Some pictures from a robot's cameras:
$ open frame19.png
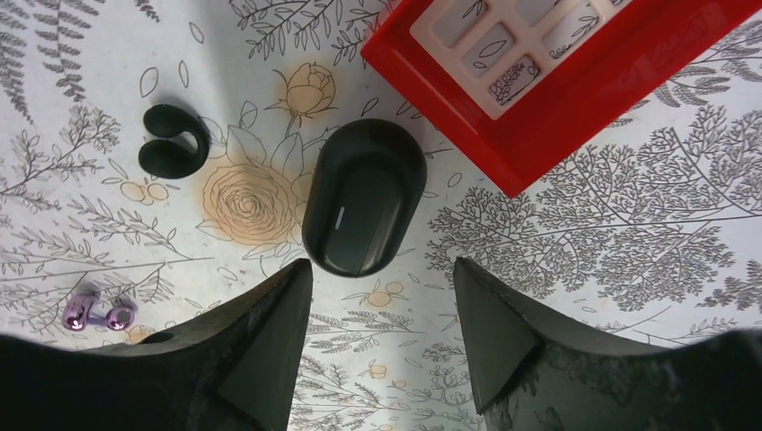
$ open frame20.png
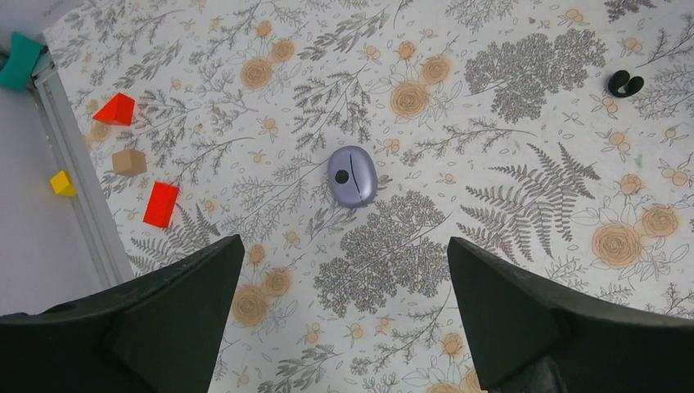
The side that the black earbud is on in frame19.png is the left.
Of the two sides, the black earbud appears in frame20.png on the right.
